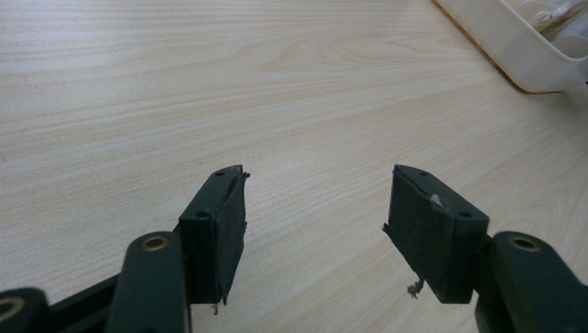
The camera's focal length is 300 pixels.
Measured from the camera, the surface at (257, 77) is 19.9 cm away.
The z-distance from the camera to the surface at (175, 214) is 13.1 cm.
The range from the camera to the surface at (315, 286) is 13.5 cm.
